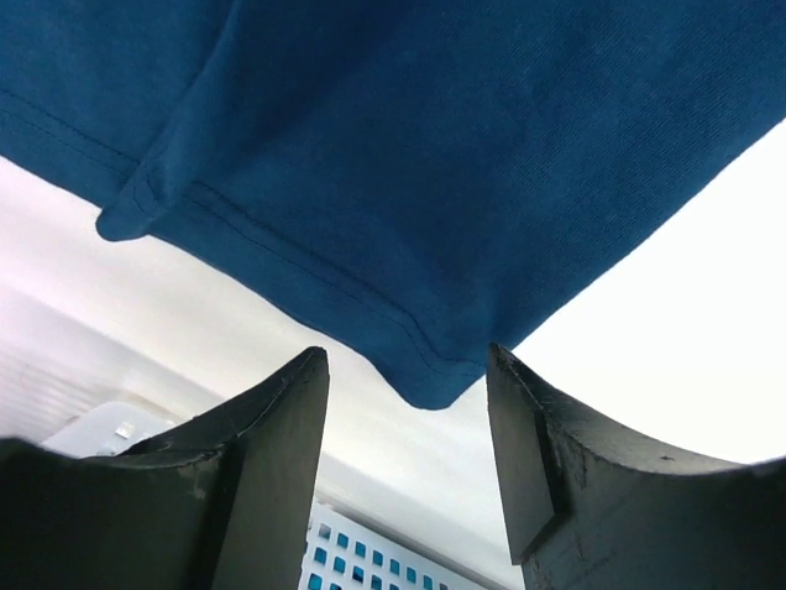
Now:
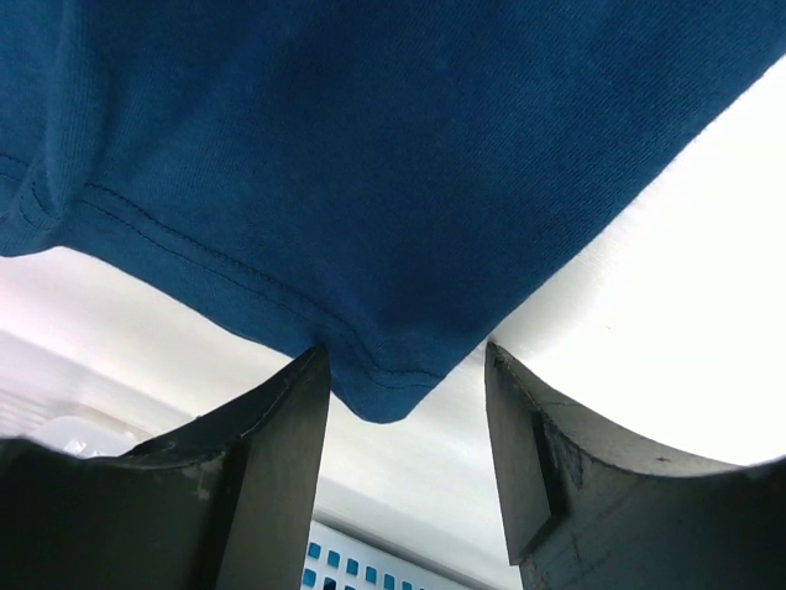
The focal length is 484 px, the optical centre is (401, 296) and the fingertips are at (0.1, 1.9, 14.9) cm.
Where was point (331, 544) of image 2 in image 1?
[357, 536]
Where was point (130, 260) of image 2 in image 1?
[215, 249]
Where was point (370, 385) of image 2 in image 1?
[425, 372]
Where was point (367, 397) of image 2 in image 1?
[421, 384]
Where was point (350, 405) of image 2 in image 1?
[401, 391]
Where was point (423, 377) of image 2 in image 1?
[472, 367]
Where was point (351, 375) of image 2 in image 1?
[406, 362]
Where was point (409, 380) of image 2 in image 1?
[460, 369]
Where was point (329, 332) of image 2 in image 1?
[391, 322]
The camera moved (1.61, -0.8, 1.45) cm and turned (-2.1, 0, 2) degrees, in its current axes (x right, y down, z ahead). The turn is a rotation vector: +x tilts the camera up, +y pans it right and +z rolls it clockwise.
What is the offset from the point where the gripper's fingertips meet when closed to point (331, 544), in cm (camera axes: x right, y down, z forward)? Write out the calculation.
Same point in image 1: (357, 536)
Lens distortion: small
With the camera's turn undone = (357, 536) rotated by (2.1, 0, -2) degrees = (366, 516)
Disparity in x = 366 - 331 = 35 px
Pixels from centre = 366 - 401 = -35 px
Depth = (focal length · move right - pixels from centre · move ahead) / disparity = (484 · 1.61 - (-35) · 1.45) / 35 = (779.24 - (-50.75)) / 35 = 829.99 / 35 = 23.7 cm
Right of the camera ≈ -3.5 cm
Down from the camera ≈ 12.3 cm
From the fingertips = (right, down, depth) - fingertips = (-3.5, 12.3, 23.7) - (0.1, 1.9, 14.9) = (-3.6, 10.4, 8.8) cm
Between the fingers? no
